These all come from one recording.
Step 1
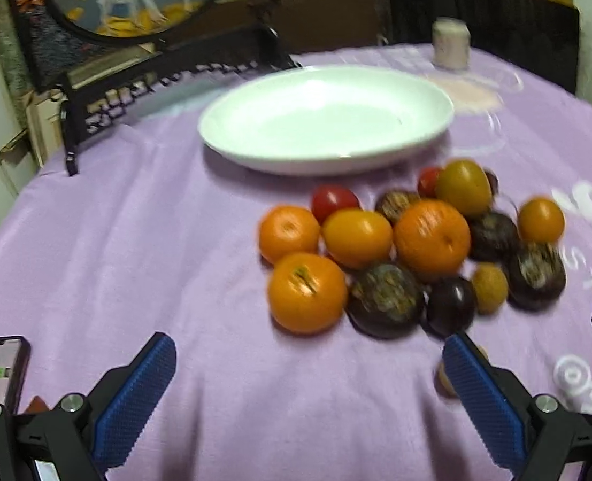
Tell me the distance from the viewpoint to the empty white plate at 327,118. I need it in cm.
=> Around 33.9 cm.
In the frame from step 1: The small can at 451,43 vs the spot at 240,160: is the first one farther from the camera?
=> Yes.
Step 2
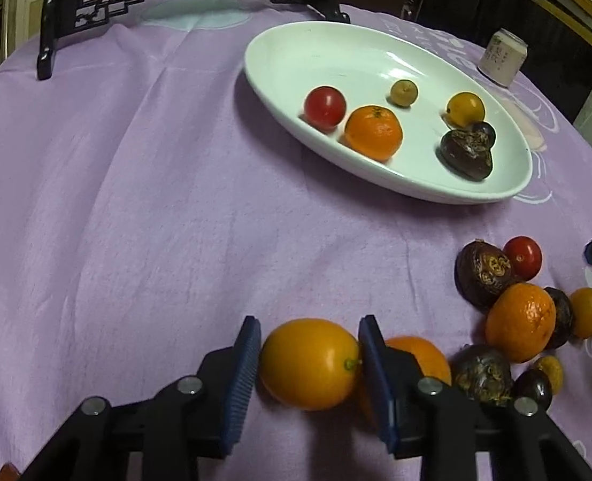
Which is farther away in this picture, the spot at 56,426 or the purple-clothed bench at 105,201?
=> The purple-clothed bench at 105,201.
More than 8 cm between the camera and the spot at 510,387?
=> Yes.
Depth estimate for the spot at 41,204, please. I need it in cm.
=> Around 15.2 cm.
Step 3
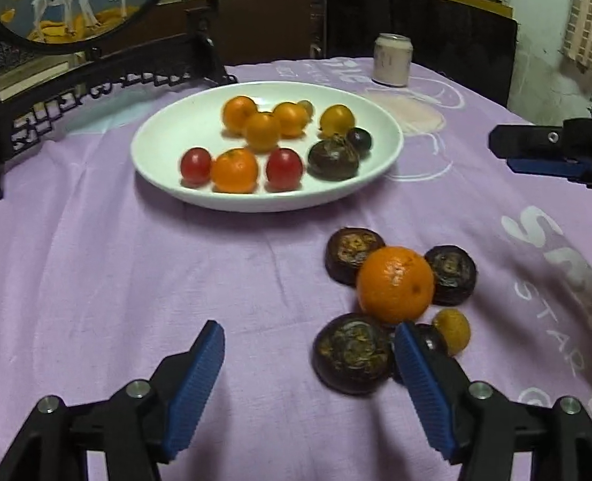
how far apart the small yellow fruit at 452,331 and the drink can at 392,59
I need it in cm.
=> Around 48.0 cm.
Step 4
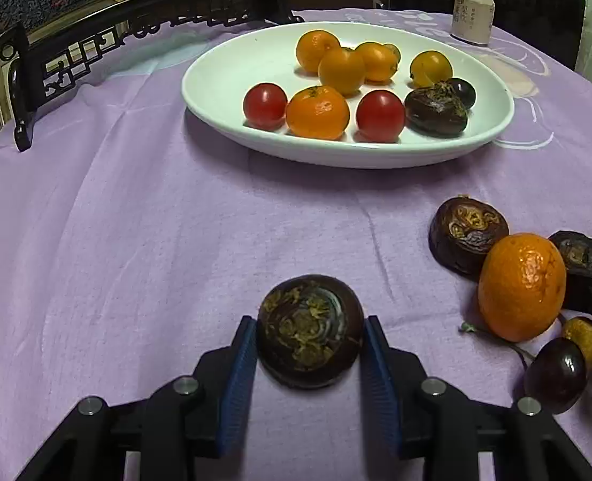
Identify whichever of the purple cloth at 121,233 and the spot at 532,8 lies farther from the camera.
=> The spot at 532,8.
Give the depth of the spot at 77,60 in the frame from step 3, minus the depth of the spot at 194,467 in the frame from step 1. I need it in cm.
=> 69.1 cm.
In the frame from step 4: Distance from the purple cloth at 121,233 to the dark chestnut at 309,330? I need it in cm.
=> Around 12.3 cm.
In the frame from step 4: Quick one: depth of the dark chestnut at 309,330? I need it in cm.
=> Around 10.5 cm.
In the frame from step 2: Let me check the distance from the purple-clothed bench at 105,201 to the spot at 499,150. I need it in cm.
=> Around 31.0 cm.
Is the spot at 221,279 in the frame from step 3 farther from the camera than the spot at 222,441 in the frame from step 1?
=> Yes.
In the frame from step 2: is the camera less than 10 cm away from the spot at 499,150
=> No.
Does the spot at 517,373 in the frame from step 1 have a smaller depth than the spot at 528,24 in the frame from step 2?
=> Yes.
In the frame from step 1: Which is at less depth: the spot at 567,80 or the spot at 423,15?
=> The spot at 567,80.
